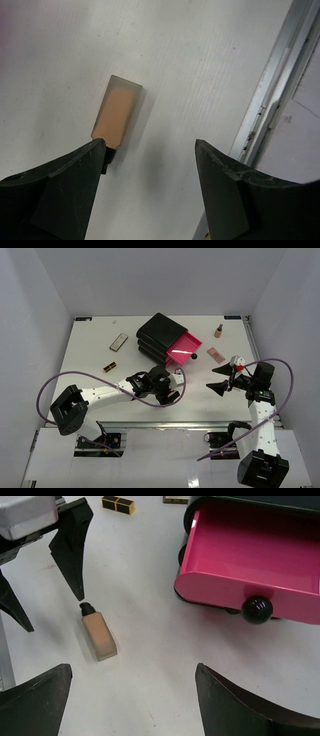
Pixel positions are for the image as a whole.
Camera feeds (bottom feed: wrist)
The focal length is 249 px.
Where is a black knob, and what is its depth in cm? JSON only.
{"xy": [256, 608], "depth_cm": 24.0}
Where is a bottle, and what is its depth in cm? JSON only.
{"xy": [99, 635], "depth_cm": 36.0}
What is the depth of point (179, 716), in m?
0.329
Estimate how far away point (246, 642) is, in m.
0.390
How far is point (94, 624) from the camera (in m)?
0.370
